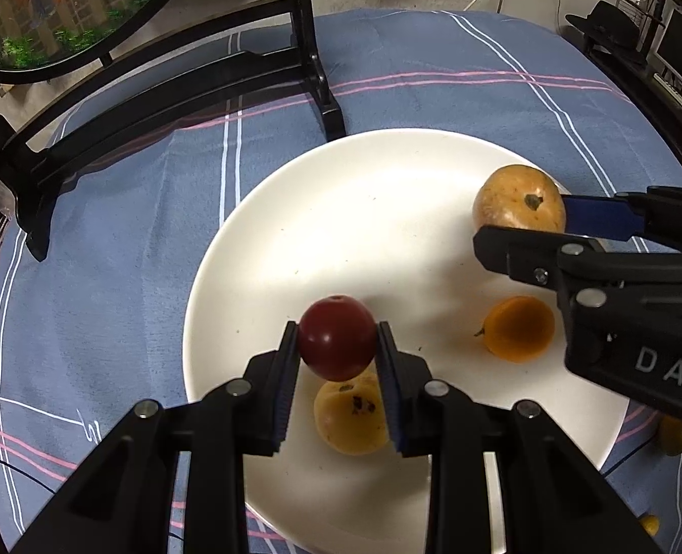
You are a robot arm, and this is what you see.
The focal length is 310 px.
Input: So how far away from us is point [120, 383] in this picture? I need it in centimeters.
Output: 16.1 centimeters
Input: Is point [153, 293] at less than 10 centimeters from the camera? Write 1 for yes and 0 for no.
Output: 0
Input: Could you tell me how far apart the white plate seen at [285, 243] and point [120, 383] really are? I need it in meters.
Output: 0.149 meters
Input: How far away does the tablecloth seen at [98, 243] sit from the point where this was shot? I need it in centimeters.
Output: 20.6 centimeters
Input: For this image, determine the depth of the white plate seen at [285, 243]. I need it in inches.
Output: 7.1 inches
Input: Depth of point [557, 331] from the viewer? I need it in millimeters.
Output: 152 millimeters
